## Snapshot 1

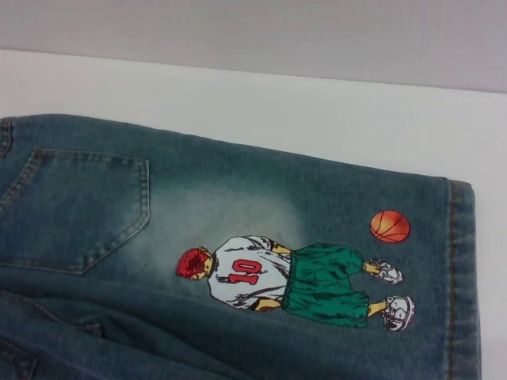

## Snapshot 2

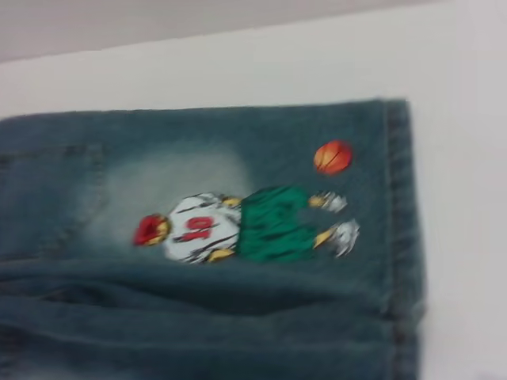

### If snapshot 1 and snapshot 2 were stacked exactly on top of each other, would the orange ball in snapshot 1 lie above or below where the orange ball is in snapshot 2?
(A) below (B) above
A

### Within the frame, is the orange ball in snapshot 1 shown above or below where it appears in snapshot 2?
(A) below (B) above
A

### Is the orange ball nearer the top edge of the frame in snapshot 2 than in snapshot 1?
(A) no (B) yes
B

